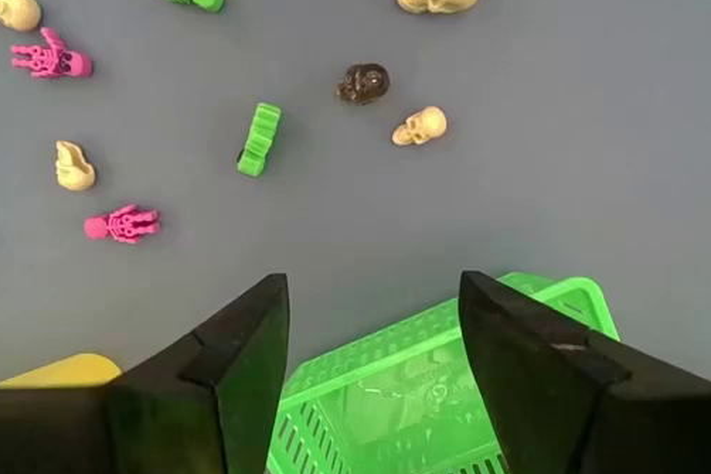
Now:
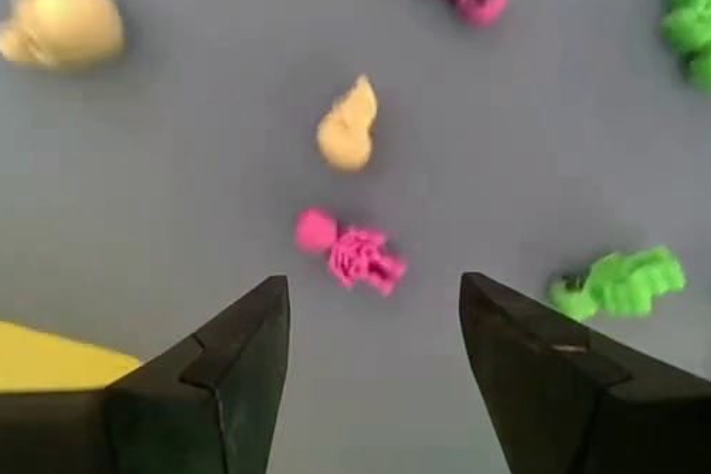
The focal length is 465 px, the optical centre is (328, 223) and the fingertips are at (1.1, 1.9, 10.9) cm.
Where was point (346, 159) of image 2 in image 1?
[75, 184]
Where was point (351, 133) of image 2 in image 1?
[70, 171]
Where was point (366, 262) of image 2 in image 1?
[130, 224]
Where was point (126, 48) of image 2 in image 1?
out of view
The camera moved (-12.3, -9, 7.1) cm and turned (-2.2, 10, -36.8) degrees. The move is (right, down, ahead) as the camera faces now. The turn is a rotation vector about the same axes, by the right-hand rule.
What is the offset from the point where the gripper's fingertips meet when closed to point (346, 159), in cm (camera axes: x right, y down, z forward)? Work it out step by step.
In image 1: (75, 184)
Lens distortion: small
Without the rotation = (75, 184) rotated by (2.2, -10, 36.8) degrees = (53, -27)
Shift in x = 53 − 346 = -293 px
Pixels from centre = 53 − 328 = -275 px
Depth = (focal length × move right − pixels from centre × move ahead) ÷ shift = (465 × (-12.3) − (-275) × 7.1) ÷ (-293) = (-5719.5 − (-1952.5)) ÷ (-293) = -3767 ÷ (-293) = 12.9 cm
Right of the camera = (x − centre x) × depth ÷ focal length = (346 − 328) × 12.9 ÷ 465 = 0.5 cm
Down from the camera = (y − centre y) × depth ÷ focal length = (159 − 223) × 12.9 ÷ 465 = -1.8 cm
Offset = (right, down, depth) − fingertips = (0.5, -1.8, 12.9) − (1.1, 1.9, 10.9) = (-0.6, -3.7, 2.0) cm
Between the fingers? no
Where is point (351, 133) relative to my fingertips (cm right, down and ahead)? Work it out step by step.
In image 1: (70, 171)
Lens distortion: small
Without the rotation = (70, 171) rotated by (2.2, -10, 36.8) degrees = (57, -42)
Shift in x = 57 − 351 = -294 px
Pixels from centre = 57 − 328 = -271 px
Depth = (focal length × move right − pixels from centre × move ahead) ÷ shift = (465 × (-12.3) − (-271) × 7.1) ÷ (-294) = (-5719.5 − (-1924.1)) ÷ (-294) = -3795.4 ÷ (-294) = 12.9 cm
Right of the camera = (x − centre x) × depth ÷ focal length = (351 − 328) × 12.9 ÷ 465 = 0.6 cm
Down from the camera = (y − centre y) × depth ÷ focal length = (133 − 223) × 12.9 ÷ 465 = -2.5 cm
Offset = (right, down, depth) − fingertips = (0.6, -2.5, 12.9) − (1.1, 1.9, 10.9) = (-0.5, -4.4, 2.0) cm
Between the fingers? no
